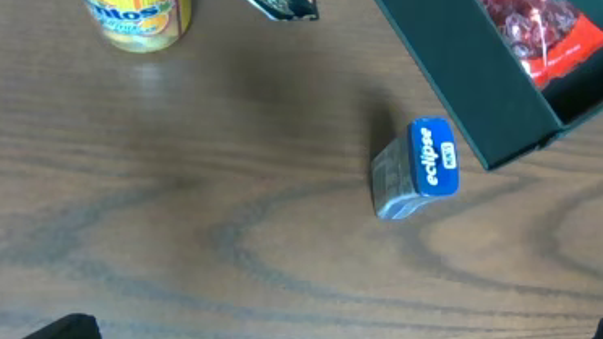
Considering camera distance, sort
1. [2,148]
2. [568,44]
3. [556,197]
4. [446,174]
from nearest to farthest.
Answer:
[446,174] → [2,148] → [568,44] → [556,197]

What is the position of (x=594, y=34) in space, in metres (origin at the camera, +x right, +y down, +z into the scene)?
(0.191, -0.088, 0.327)

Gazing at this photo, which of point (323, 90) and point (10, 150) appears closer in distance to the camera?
point (10, 150)

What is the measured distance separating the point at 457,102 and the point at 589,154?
11.0cm

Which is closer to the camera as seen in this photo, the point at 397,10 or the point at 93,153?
the point at 93,153

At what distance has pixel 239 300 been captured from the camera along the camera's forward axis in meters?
0.297

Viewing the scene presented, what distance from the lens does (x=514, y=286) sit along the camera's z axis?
324mm

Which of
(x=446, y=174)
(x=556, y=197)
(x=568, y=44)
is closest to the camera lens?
(x=446, y=174)

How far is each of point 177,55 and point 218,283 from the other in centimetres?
13.8

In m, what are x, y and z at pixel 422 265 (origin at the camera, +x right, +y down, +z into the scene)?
(0.074, 0.058, 0.318)

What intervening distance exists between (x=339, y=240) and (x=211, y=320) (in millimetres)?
84

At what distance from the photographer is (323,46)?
342 mm

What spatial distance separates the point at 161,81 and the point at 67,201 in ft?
0.281

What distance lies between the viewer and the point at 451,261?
321 mm

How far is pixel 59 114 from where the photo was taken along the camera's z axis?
1.002 ft

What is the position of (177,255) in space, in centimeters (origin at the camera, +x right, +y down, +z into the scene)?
(-6.8, 4.7, 29.7)

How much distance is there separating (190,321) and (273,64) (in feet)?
0.525

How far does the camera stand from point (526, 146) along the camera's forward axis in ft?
0.975

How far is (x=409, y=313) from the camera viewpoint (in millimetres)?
310

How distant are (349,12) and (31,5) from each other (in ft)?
0.636

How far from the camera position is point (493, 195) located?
336 mm

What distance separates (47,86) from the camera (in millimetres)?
308

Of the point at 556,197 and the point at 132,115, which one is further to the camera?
the point at 556,197
